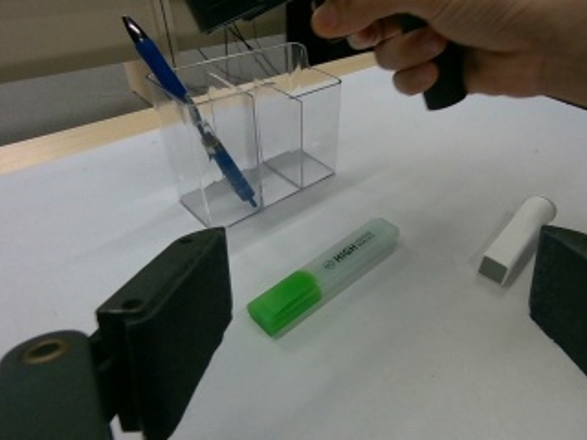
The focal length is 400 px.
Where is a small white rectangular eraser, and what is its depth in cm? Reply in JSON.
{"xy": [534, 215], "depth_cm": 29.8}
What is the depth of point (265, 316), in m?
0.227
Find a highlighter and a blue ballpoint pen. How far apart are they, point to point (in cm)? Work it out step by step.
Highlighter: at (314, 285), depth ~ 24.6 cm
Blue ballpoint pen: at (145, 48), depth ~ 24.8 cm
Gap across the image ~ 18.2 cm
Depth gap = 24.8 - 24.6 = 0.2 cm
Total distance = sqrt(gap across the image**2 + depth gap**2) = sqrt(18.2**2 + 0.2**2) = 18.2 cm
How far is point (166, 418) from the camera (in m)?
0.067
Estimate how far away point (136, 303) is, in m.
0.064
